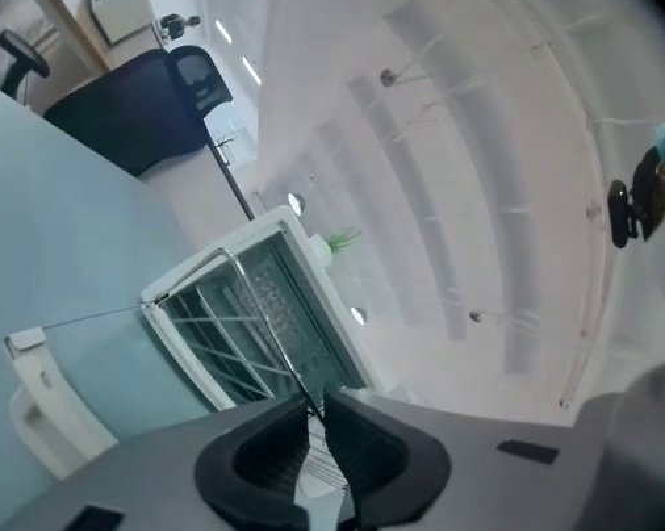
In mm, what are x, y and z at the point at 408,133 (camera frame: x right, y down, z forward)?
(1119, -1940, 2637)

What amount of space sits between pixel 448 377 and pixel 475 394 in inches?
23.13

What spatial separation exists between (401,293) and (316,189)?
3213 mm

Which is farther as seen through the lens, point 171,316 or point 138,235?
point 138,235

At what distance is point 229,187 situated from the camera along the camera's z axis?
65.1 centimetres

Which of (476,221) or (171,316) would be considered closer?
(171,316)

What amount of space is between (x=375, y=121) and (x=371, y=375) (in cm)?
368.3

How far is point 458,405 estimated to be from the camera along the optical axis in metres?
2.589

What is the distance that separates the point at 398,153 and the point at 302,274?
3.396 metres

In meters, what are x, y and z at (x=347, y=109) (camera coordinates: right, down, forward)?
(0.314, -2.752, 3.124)

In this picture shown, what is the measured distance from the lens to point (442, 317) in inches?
145.81

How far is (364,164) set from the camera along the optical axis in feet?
11.764

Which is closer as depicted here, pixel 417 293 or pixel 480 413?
pixel 480 413

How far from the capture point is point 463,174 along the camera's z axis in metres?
2.322

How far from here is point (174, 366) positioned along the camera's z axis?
21.1 centimetres

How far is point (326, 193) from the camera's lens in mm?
4715

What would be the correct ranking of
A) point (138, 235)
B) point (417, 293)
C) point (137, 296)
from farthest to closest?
1. point (417, 293)
2. point (138, 235)
3. point (137, 296)

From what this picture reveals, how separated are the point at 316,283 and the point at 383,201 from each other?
3781 mm

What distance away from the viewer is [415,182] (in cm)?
301.4

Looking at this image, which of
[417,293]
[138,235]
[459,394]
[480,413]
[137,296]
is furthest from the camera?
[417,293]

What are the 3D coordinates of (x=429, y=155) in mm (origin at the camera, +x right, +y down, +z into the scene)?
(1375, -1571, 2590)

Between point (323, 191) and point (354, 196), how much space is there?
0.910 meters

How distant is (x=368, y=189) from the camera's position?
3.837 m
